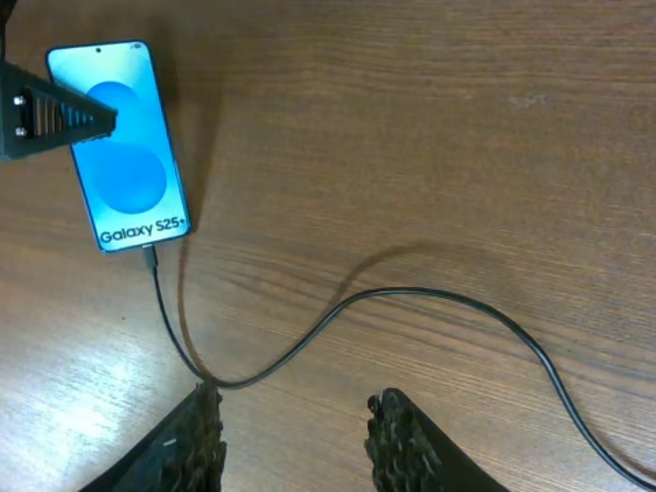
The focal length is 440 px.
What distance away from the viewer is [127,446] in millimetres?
403

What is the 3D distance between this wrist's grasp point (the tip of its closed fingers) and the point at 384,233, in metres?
0.238

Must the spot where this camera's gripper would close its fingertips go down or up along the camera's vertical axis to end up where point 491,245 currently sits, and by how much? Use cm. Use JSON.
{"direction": "up", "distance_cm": 3.5}

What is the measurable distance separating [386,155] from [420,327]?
0.125 meters

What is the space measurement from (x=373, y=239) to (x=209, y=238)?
0.470 feet

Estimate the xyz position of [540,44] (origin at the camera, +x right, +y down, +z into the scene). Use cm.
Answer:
(13.6, -13.0, 29.1)

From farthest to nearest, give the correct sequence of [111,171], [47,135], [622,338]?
[111,171]
[47,135]
[622,338]

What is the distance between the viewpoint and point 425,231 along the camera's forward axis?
1.029ft

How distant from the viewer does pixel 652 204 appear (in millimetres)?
269

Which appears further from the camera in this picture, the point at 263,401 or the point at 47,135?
the point at 263,401

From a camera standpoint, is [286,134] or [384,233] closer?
[384,233]

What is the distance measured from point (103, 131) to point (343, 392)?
268 mm

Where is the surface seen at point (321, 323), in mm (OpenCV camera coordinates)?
(-5, 58, 337)

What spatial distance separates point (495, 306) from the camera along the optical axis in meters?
0.297

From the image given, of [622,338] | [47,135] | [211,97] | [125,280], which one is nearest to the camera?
[622,338]

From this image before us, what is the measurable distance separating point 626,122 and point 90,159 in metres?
0.368

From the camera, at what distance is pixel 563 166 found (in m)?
0.285

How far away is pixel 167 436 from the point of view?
0.221 ft

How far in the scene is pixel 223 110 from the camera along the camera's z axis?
0.373 metres

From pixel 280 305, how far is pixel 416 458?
0.949ft

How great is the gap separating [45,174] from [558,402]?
0.501 m

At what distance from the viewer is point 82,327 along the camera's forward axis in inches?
16.75

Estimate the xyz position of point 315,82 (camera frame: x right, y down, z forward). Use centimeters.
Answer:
(-1.1, -12.7, 34.4)

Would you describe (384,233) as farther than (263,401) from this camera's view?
No

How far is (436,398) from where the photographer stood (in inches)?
12.18

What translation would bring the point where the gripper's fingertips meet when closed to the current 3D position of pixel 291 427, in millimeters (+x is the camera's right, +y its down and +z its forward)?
(-23, 107, 251)

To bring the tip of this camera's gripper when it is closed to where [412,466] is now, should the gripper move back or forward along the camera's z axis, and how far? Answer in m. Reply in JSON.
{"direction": "back", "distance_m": 0.025}
